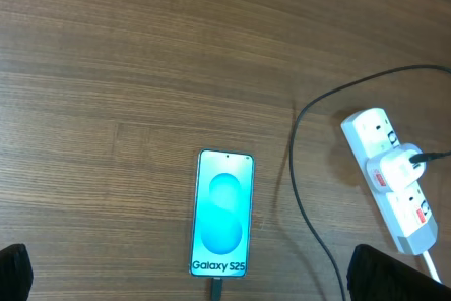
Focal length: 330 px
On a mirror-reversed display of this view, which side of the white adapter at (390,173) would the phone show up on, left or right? right
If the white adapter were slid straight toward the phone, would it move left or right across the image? left
